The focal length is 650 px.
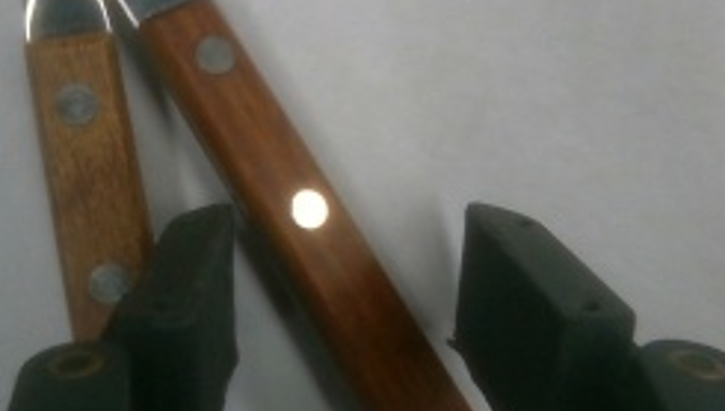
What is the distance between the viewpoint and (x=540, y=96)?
122 mm

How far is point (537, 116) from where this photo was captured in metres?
0.121

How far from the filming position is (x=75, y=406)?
2.23 inches

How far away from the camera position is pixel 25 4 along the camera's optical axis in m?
0.101

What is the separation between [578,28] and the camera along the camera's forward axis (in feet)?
0.404

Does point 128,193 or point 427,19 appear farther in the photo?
point 427,19

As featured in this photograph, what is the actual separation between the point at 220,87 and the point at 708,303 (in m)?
0.099

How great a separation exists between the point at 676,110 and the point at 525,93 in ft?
0.097

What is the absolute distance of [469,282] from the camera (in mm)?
93

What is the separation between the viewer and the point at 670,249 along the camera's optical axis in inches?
4.98

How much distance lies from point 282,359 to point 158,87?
0.052 m

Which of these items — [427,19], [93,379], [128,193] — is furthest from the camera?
[427,19]

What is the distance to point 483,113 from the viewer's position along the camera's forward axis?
0.119 metres

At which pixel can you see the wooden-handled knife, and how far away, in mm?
(318, 255), 102 mm

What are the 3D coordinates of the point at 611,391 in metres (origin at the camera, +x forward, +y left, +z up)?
(0.071, -0.026, -0.020)

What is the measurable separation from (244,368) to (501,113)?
6.5cm

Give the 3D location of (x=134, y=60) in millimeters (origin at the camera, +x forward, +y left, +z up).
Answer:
(106, 39, 25)

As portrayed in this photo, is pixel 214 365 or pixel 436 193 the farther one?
pixel 436 193
